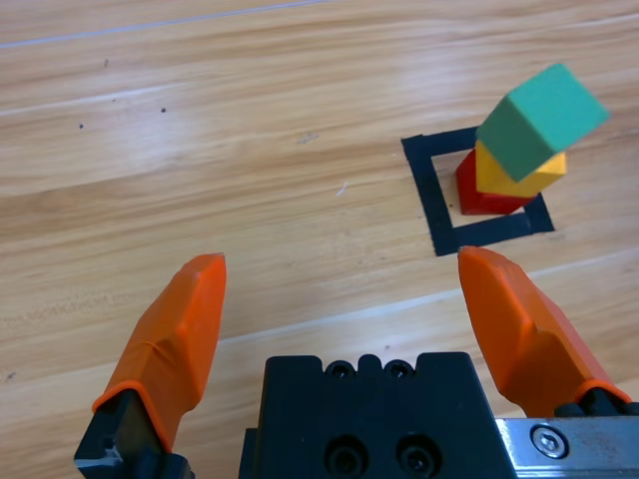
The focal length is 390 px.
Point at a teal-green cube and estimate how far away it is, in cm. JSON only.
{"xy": [551, 110], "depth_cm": 20.1}
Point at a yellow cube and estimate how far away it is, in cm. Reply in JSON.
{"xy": [493, 180], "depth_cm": 25.9}
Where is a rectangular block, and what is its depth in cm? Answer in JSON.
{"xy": [473, 202], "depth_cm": 29.1}
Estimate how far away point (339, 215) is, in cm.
30.7
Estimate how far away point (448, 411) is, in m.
0.069
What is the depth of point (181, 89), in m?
0.330
